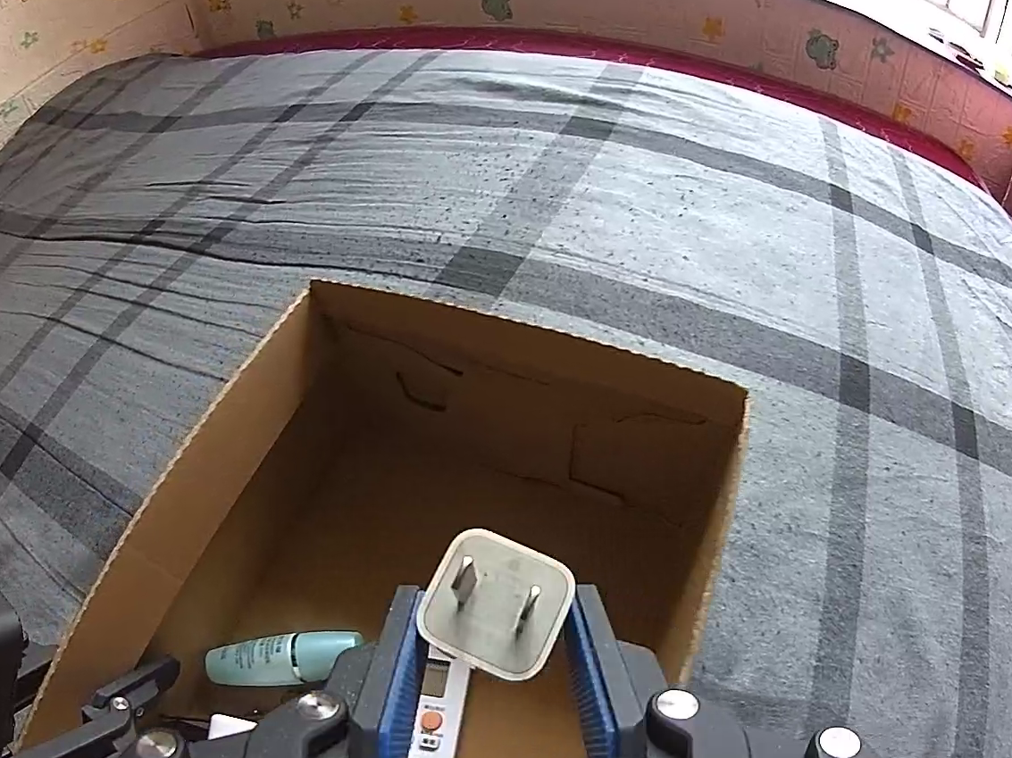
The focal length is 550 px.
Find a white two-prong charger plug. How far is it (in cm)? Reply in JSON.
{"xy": [497, 615], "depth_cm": 10.3}
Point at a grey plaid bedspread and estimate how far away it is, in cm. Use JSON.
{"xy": [686, 216], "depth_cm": 46.7}
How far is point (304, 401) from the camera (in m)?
0.278
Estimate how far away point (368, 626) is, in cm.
27.4
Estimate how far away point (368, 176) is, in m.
0.529
